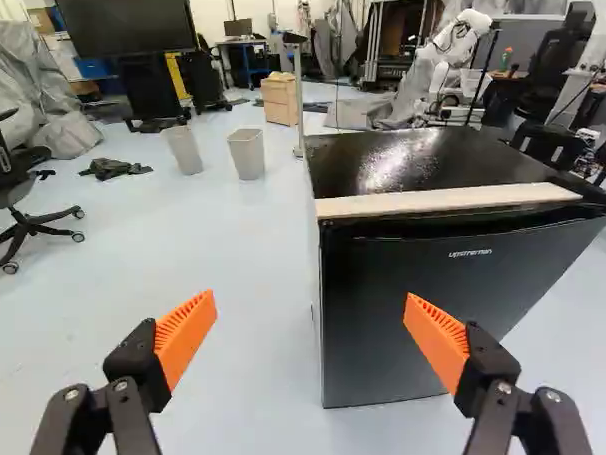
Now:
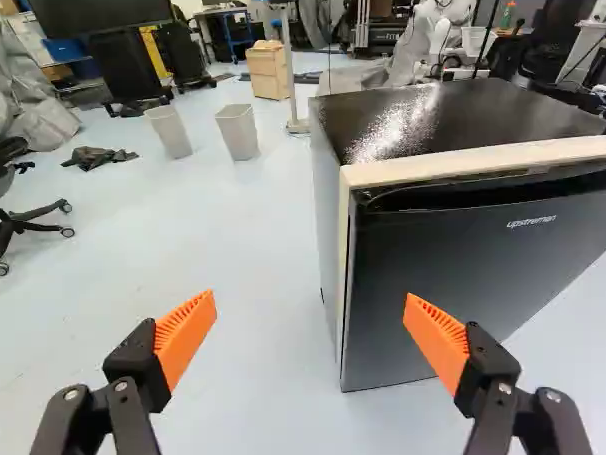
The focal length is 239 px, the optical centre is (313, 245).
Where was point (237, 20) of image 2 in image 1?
[256, 51]
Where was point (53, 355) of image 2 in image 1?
[51, 353]
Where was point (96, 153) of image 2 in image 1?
[113, 165]
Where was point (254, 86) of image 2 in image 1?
[267, 112]
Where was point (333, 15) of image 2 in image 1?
[344, 51]
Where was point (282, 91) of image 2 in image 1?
[292, 118]
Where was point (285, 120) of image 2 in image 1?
[293, 144]
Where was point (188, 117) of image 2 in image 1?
[202, 137]
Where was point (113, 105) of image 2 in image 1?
[133, 121]
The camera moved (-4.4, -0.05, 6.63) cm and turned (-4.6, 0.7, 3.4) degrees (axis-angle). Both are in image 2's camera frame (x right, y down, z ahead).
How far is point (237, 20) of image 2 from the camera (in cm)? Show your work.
In image 1: (256, 51)
Lens distortion: small
With the camera's turn undone = (256, 51) rotated by (4.6, -0.7, -3.4) degrees = (236, 20)
Parallax in x = 236 - 237 = -1 px, too small to triangulate
Depth by eye ≈ 549.2 cm
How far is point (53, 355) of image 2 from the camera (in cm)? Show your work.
In image 1: (51, 353)
Lens distortion: too large to triangulate
Depth by eye ≈ 99.1 cm
